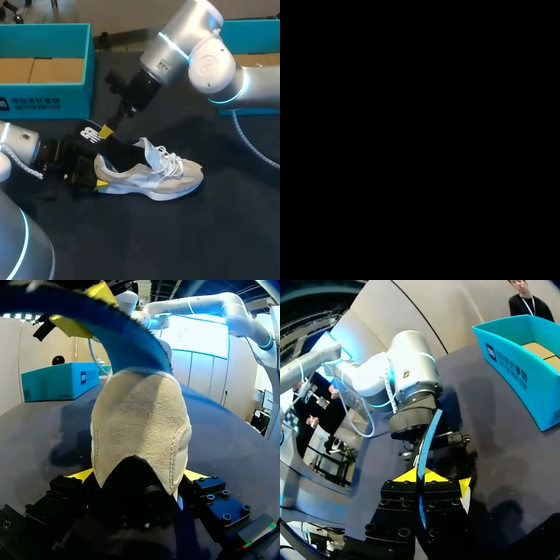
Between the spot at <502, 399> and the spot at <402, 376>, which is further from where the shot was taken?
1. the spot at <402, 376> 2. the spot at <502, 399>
2
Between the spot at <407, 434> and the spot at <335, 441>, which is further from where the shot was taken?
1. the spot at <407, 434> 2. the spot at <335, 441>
2
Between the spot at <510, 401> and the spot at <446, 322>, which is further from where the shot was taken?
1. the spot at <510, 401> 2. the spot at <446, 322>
2
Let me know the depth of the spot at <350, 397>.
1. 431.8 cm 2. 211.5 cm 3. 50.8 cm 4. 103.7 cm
2
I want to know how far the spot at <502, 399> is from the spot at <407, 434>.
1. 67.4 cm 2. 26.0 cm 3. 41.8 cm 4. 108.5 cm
2
